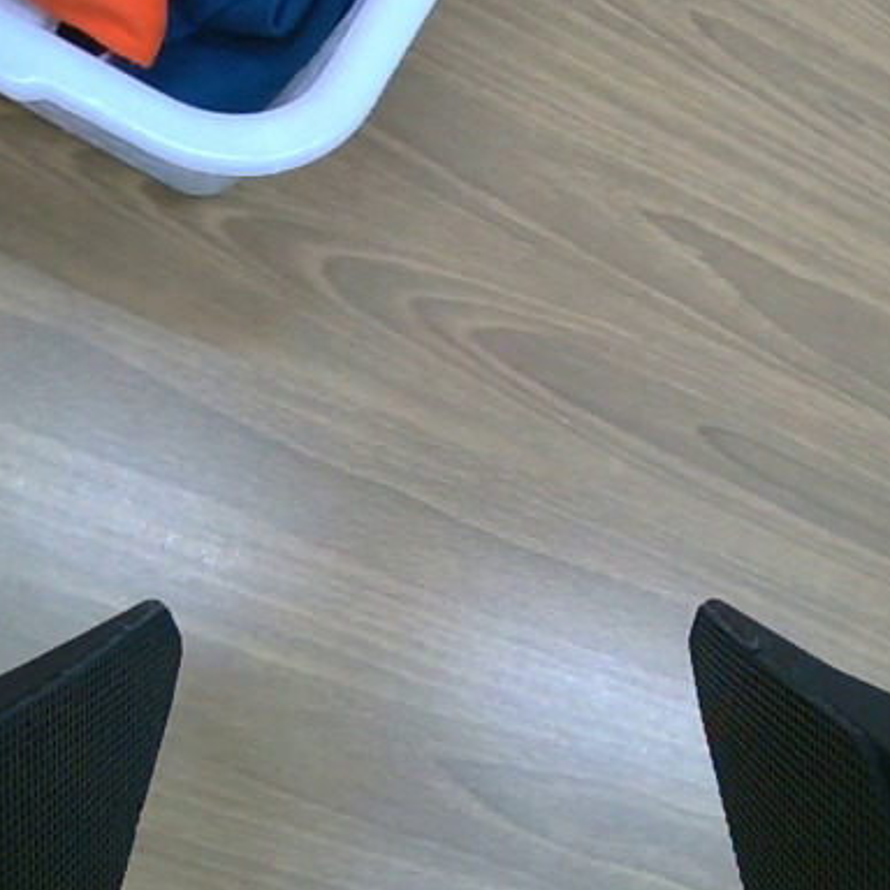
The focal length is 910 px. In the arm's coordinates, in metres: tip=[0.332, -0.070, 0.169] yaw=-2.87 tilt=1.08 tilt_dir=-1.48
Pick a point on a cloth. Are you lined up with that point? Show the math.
Cloth: at (253, 19)
Going straight down, the gripper lands at: (303, 648)
Error right in the picture ≈ -0.027 m
Error up in the picture ≈ 0.174 m
Picture right, in the arm's axes = (cos(yaw), sin(yaw)) = (cos(-2.87), sin(-2.87)) = (-0.963, -0.268)
Picture up, in the arm's axes = (-sin(yaw), cos(yaw)) = (0.268, -0.963)
Move = error right · picture right + error up · picture up = -0.027 · (-0.963, -0.268) + 0.174 · (0.268, -0.963) = (0.073, -0.160) m
New position = tip + move = (0.332, -0.070) + (0.073, -0.160) = (0.405, -0.230) m
Distance to move = √(0.073² + (-0.160)²) = 0.176 m
Lined up (within 0.02 m)? 0.176 ≥ 0.02, so no
